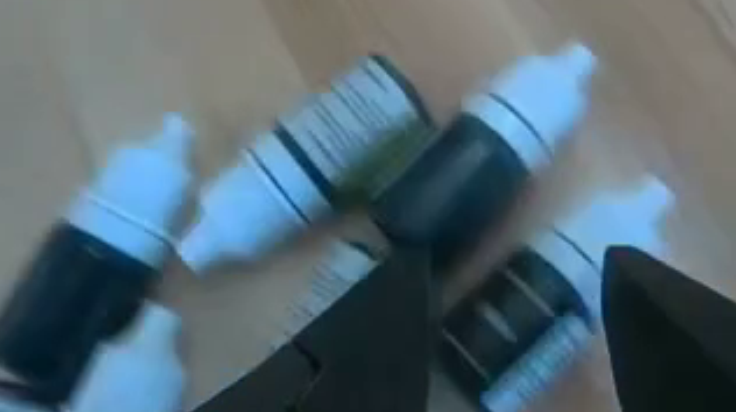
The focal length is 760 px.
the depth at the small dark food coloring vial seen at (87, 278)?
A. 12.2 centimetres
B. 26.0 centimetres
A.
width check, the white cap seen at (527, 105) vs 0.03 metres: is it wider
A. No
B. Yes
A.
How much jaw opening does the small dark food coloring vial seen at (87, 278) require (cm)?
1.8 centimetres
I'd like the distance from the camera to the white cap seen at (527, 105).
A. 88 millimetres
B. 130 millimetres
B.
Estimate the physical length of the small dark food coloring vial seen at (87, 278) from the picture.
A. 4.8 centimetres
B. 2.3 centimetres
A.
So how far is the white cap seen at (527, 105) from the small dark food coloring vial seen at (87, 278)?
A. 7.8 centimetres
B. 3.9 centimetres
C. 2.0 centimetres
A.
